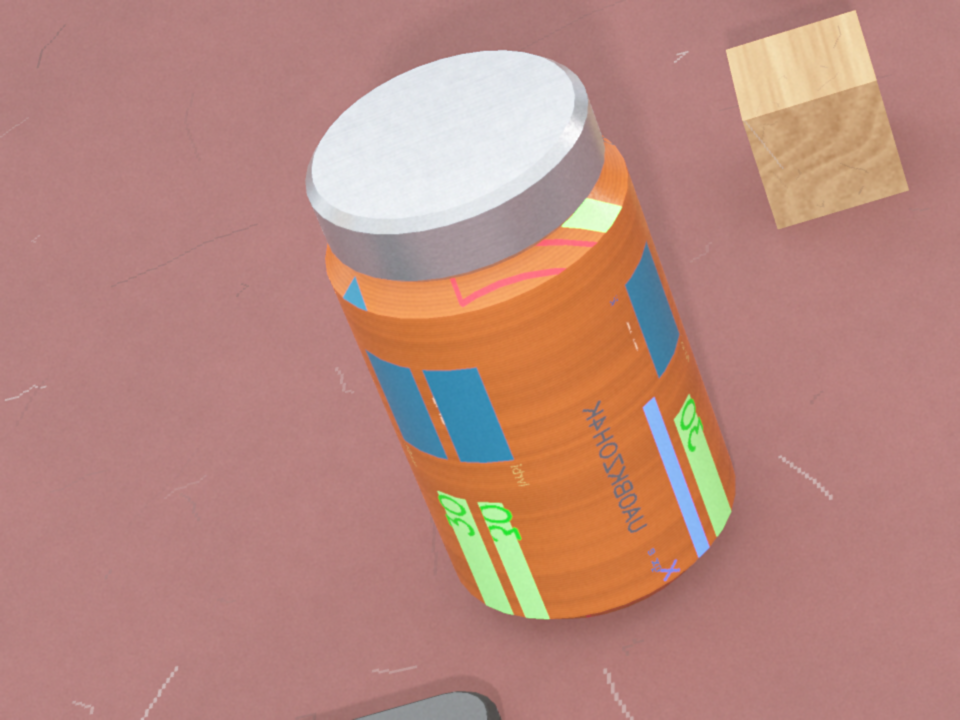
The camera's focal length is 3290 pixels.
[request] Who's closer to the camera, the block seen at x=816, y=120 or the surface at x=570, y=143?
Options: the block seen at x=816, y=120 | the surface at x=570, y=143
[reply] the surface at x=570, y=143
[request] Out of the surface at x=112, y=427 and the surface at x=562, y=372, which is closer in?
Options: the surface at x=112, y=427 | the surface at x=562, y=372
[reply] the surface at x=562, y=372
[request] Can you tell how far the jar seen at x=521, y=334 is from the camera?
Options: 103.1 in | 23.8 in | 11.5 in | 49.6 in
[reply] 23.8 in
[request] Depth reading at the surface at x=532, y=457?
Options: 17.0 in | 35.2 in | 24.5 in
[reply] 24.5 in
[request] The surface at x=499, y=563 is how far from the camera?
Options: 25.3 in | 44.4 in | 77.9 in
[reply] 25.3 in
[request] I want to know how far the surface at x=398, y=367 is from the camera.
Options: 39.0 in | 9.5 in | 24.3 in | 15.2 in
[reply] 24.3 in
